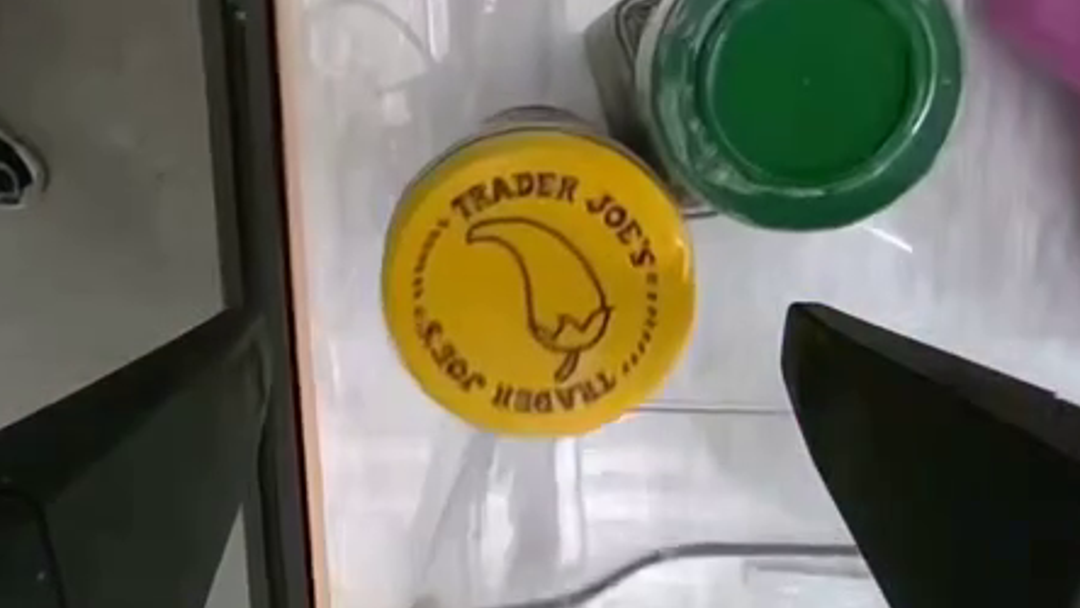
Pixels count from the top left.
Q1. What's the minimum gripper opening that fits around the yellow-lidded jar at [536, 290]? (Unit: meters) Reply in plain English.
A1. The yellow-lidded jar at [536, 290] is roughly 0.047 meters across.

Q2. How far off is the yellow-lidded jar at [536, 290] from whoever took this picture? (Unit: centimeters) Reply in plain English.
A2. The yellow-lidded jar at [536, 290] has a depth from the camera of 11.8 centimeters.

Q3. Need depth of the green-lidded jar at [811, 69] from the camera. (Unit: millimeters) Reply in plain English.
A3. The estimated depth of the green-lidded jar at [811, 69] from the camera is 110 millimeters.

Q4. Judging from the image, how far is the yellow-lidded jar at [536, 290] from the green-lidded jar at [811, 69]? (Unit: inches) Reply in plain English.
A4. The distance from the yellow-lidded jar at [536, 290] to the green-lidded jar at [811, 69] is 2.0 inches.

